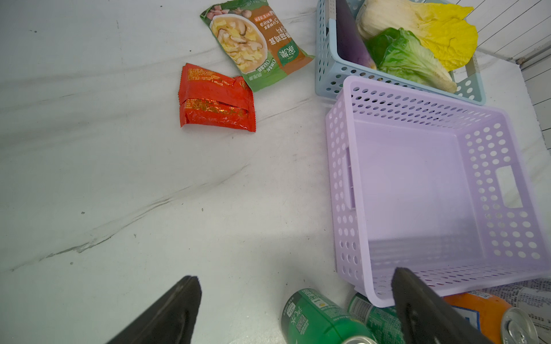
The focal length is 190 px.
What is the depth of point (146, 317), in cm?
6.1
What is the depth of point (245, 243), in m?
0.247
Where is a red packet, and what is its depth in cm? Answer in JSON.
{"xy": [215, 97], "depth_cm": 25.3}
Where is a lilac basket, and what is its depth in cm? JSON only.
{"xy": [433, 205], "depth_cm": 35.2}
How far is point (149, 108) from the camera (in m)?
0.248
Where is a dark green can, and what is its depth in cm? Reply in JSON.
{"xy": [316, 321], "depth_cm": 17.8}
